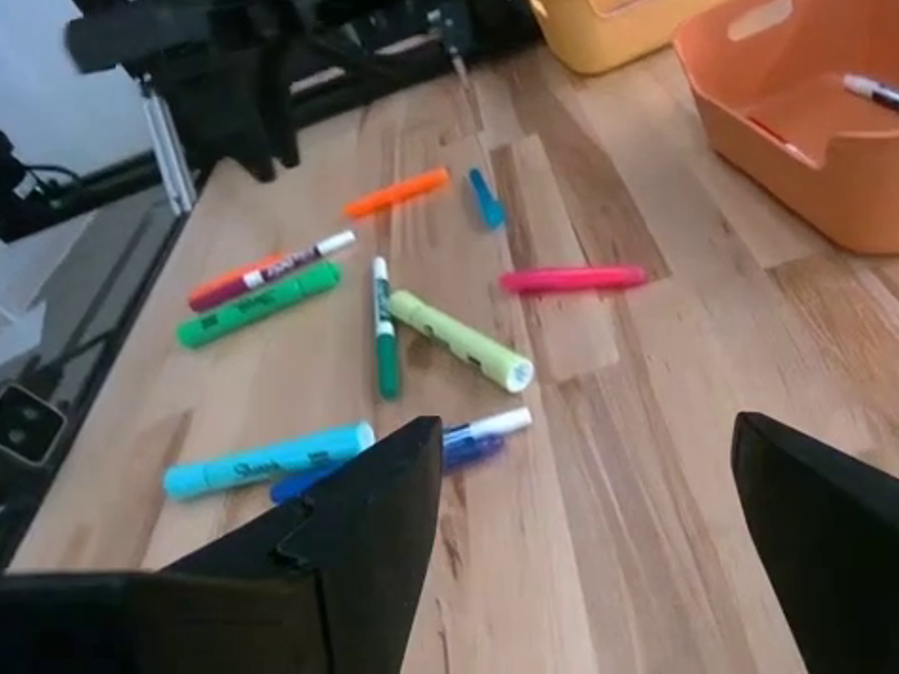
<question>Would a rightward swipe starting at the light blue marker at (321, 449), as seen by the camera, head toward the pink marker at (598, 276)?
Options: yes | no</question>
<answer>yes</answer>
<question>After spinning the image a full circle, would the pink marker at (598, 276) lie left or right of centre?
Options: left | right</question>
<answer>right</answer>
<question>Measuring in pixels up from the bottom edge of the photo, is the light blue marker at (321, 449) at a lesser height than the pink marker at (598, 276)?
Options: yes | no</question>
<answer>yes</answer>
